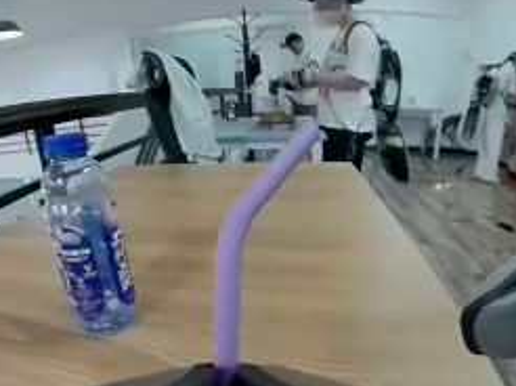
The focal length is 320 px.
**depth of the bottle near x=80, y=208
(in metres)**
The depth is 0.279m.

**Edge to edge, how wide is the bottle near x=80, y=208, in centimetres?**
Looks like 6.6cm.

